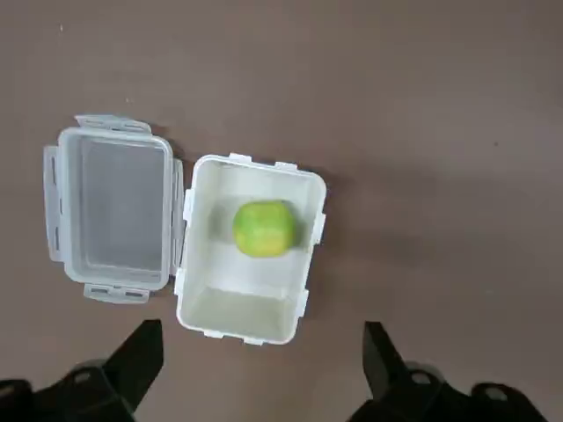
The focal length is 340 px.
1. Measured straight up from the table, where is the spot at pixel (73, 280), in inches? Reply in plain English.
The spot at pixel (73, 280) is 0.9 inches above the table.
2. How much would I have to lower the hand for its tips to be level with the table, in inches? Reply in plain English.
The tool tip's height over the table is 13.4 inches.
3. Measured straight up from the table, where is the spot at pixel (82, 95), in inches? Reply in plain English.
Relative to the table, the height of the spot at pixel (82, 95) is 0.0 inches.
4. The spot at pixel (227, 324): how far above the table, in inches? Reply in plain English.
The spot at pixel (227, 324) is 3.2 inches above the table.
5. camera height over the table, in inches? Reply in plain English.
The lens's height over the table is 18.9 inches.
